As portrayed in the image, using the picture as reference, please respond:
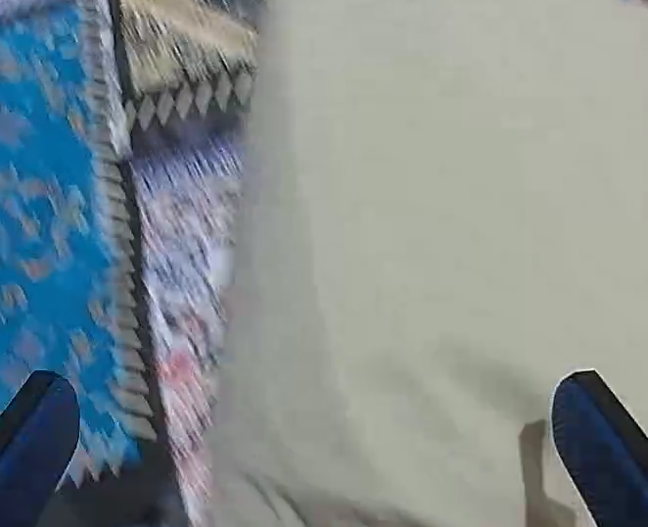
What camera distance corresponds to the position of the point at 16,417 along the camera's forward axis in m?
0.088

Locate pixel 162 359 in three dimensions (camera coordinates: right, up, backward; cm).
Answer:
(-6.6, -4.0, -23.9)

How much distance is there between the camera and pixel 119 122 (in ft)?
0.959

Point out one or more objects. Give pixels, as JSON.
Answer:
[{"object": "large cream garment", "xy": [490, 247]}]

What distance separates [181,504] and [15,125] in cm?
22.0

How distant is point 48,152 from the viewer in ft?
0.948

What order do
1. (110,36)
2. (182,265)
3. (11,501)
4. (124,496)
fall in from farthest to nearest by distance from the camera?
(110,36), (182,265), (124,496), (11,501)

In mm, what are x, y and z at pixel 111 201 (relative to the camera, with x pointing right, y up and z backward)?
(-104, 29, -279)

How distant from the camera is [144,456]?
0.218 meters

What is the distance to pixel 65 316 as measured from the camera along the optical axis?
0.838ft

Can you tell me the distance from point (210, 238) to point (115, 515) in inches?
5.02

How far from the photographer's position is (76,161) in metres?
0.286

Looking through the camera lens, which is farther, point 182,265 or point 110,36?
point 110,36

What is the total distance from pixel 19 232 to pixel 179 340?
108 mm

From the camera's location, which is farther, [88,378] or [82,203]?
[82,203]

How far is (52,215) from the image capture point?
27.7 cm

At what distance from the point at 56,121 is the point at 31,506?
25.9cm

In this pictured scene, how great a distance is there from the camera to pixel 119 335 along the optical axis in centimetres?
24.8
